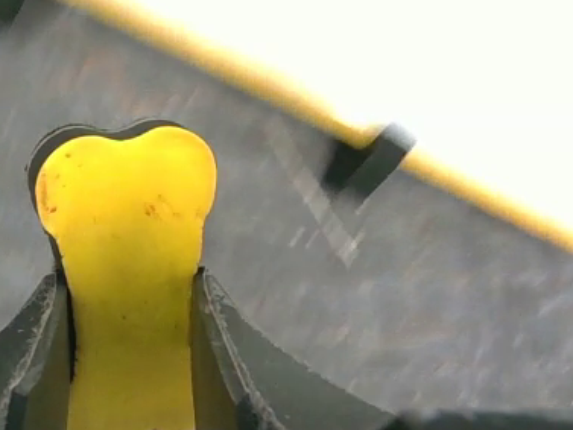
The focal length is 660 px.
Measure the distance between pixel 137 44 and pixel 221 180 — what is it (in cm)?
6.6

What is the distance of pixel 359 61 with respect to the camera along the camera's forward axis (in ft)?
0.857

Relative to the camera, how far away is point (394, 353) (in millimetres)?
298

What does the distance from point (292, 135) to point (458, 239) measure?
0.092 metres

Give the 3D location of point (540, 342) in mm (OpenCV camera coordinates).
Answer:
(114, 59, 335)

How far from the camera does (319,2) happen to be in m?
0.248

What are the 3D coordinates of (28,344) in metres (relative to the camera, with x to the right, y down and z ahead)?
(-0.039, 0.020, 0.094)

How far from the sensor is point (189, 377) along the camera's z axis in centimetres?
14.2

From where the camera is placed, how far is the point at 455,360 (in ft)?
1.024

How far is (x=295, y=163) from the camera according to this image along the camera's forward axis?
0.290 metres

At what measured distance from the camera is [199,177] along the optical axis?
0.133 metres

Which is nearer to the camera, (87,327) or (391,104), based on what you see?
(87,327)

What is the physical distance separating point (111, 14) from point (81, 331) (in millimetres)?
172

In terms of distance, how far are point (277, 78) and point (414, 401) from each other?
150mm

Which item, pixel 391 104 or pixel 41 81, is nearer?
pixel 41 81

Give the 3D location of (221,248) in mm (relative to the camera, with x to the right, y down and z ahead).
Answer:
(-27, 14, 268)

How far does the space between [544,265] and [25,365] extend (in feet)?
0.984

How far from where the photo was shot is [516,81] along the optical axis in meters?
0.276

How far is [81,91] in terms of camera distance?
0.250 meters

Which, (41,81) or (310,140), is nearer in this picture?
(41,81)

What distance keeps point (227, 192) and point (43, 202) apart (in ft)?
0.504

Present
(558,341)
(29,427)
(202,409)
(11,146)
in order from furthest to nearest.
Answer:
(558,341) > (11,146) > (202,409) > (29,427)

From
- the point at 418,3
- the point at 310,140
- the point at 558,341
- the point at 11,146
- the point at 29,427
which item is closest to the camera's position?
the point at 29,427
